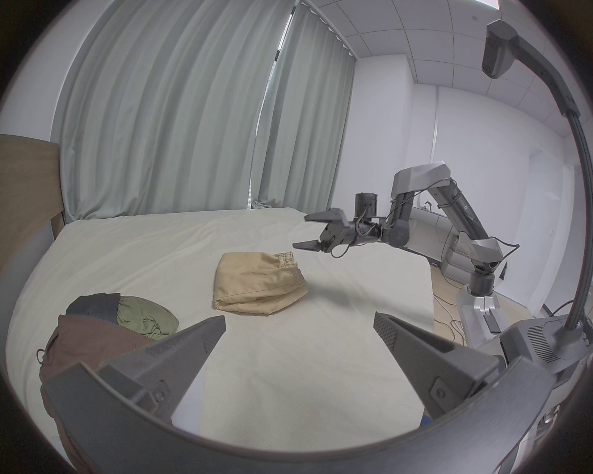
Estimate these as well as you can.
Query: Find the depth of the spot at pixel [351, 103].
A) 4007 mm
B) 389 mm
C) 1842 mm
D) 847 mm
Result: C
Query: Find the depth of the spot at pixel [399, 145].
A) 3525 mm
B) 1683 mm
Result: B
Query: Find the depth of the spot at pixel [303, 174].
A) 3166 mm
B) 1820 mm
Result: B
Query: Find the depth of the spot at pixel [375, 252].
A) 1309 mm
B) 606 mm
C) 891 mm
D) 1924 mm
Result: C
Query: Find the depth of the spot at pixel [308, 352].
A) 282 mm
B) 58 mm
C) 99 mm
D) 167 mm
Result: A
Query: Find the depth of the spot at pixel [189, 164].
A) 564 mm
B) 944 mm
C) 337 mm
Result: B
